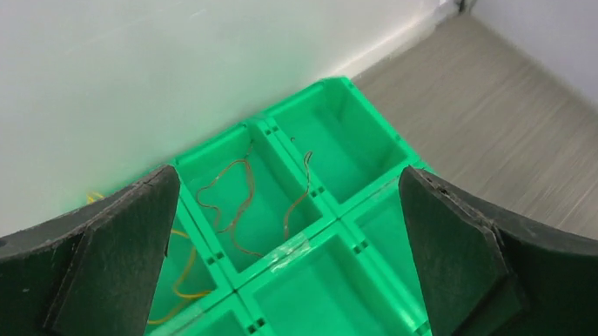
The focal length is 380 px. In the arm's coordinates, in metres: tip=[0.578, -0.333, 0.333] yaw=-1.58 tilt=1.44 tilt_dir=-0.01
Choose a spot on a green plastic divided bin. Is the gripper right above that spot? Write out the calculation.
Green plastic divided bin: at (325, 123)
Going straight down, the gripper lands at: (288, 297)
Offset right in the image ≈ 0.050 m
Offset up in the image ≈ 0.226 m
Image right, in the arm's axes = (cos(yaw), sin(yaw)) = (cos(-1.58), sin(-1.58)) = (-0.009, -1.000)
Image up, in the arm's axes = (-sin(yaw), cos(yaw)) = (1.000, -0.009)
Move = offset right × image right + offset up × image up = 0.050 × (-0.009, -1.000) + 0.226 × (1.000, -0.009) = (0.226, -0.052) m
New position = tip + move = (0.578, -0.333) + (0.226, -0.052) = (0.804, -0.385) m
Distance to move = √(0.226² + (-0.052)²) = 0.232 m
Lined up (within 0.02 m)? 0.232 ≥ 0.02, so no
